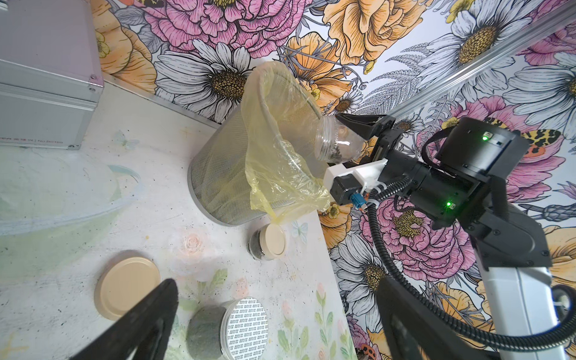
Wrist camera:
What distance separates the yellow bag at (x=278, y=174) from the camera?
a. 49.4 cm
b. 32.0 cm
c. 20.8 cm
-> b. 32.0 cm
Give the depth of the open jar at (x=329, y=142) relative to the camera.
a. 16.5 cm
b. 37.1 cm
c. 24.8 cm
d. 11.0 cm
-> b. 37.1 cm
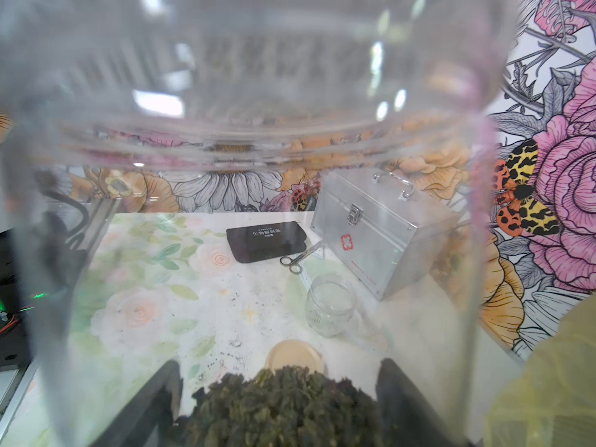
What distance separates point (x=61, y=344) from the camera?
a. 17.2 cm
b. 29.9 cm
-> b. 29.9 cm
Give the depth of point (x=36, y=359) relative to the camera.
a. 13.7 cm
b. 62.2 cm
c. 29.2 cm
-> c. 29.2 cm
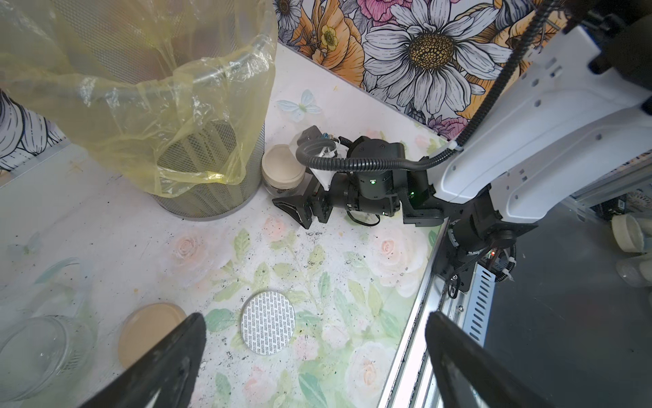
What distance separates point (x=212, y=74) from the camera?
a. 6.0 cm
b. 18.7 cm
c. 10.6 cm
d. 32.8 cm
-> b. 18.7 cm
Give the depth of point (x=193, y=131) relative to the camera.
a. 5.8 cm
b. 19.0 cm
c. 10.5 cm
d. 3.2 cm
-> b. 19.0 cm
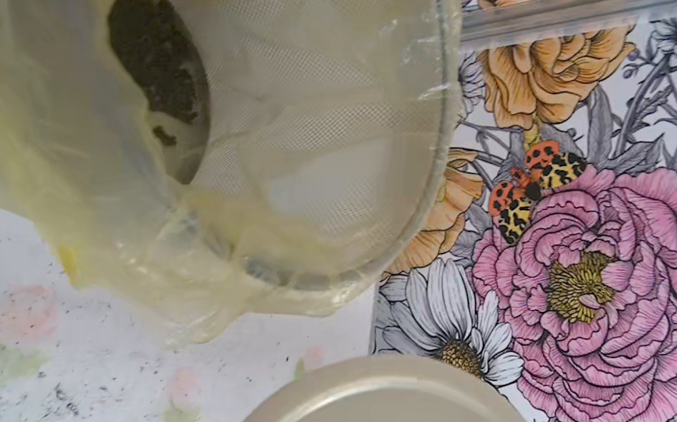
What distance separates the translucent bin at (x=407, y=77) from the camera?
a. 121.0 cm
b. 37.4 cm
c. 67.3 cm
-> b. 37.4 cm
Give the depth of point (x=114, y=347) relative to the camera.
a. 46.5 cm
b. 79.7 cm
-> a. 46.5 cm
